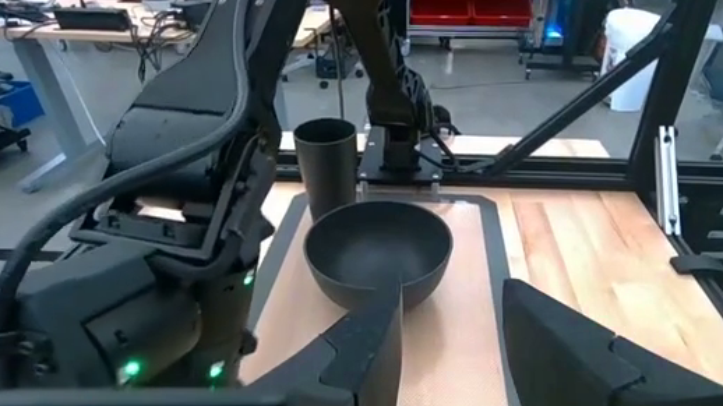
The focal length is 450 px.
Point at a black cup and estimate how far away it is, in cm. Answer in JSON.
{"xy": [324, 136], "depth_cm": 56.4}
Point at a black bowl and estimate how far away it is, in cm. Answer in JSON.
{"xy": [377, 240], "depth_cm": 52.3}
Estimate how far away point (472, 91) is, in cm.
361.6
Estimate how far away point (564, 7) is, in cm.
396.1
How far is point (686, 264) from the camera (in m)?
0.536
